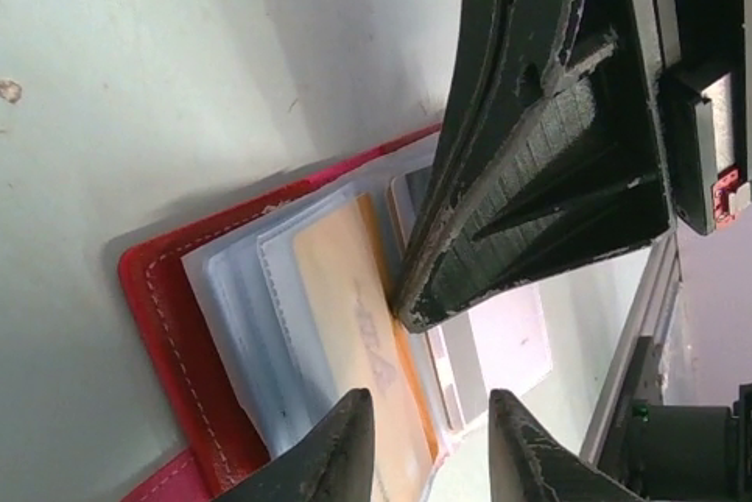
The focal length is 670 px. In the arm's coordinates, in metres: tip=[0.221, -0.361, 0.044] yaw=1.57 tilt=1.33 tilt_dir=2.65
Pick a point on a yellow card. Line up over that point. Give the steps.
Yellow card: at (366, 348)
Spot straight below the gripper: (296, 406)
Offset right in the picture ≈ 0.014 m
Offset up in the picture ≈ 0.015 m
Picture right, in the arm's axes = (cos(yaw), sin(yaw)) = (cos(1.57), sin(1.57)) = (0.001, 1.000)
Picture up, in the arm's axes = (-sin(yaw), cos(yaw)) = (-1.000, 0.001)
Move = offset right × picture right + offset up × picture up = 0.014 × (0.001, 1.000) + 0.015 × (-1.000, 0.001) = (-0.015, 0.014) m
Goal = tip + move = (0.221, -0.361) + (-0.015, 0.014) = (0.206, -0.347) m
Distance to move = √((-0.015)² + 0.014²) = 0.021 m
Lined up before the move (within 0.02 m)? 0.021 ≥ 0.02, so no
